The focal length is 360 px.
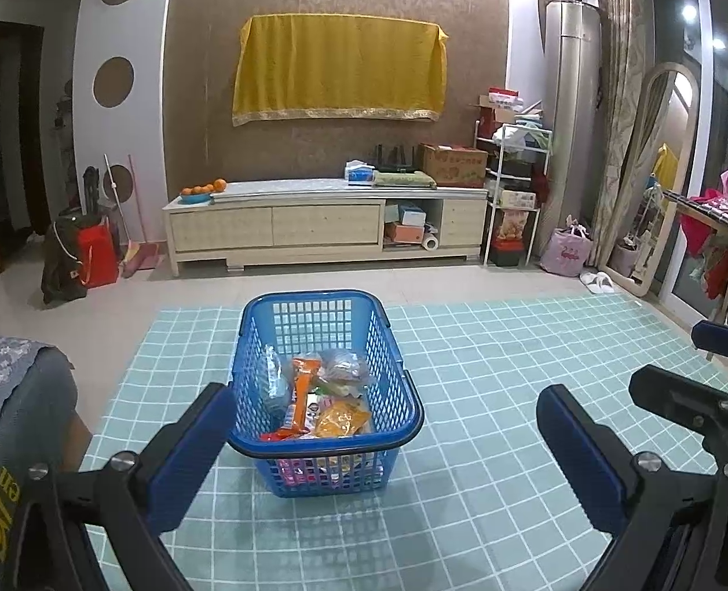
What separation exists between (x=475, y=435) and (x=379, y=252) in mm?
1463

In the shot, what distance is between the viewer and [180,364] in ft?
1.644

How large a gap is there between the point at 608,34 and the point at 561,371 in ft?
7.086

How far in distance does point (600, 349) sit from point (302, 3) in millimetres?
2022

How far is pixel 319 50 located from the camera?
1496 mm

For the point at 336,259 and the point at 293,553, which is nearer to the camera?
the point at 293,553

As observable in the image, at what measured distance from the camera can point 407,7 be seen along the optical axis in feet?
4.852

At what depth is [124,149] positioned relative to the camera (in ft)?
5.139

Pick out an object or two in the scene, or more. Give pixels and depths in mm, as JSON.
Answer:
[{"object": "blue basket", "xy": [399, 384], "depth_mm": 347}, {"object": "table", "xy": [494, 367], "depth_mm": 523}]

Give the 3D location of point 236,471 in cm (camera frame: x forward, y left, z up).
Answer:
(34.9, 14.6, -20.0)

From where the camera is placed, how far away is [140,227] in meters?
1.796

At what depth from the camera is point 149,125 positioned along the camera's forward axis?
5.071ft

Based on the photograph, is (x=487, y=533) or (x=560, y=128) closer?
(x=487, y=533)

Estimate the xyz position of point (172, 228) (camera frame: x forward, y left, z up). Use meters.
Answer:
(1.555, 0.954, 0.321)

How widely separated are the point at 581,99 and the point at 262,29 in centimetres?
177.2

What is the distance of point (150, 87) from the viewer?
1444mm

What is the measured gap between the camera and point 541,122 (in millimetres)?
1613

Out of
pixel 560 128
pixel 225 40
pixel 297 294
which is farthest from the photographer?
pixel 560 128
